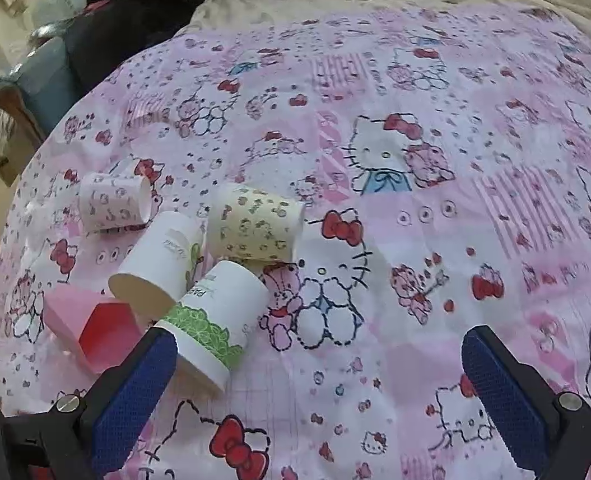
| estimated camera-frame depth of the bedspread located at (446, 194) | 31 cm |
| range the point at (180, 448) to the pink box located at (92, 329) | 11 cm |
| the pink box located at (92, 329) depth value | 23 cm |
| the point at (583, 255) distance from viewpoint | 22 cm |
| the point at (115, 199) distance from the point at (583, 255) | 45 cm |
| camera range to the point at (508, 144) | 32 cm |
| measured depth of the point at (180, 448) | 21 cm |
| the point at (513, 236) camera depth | 26 cm |
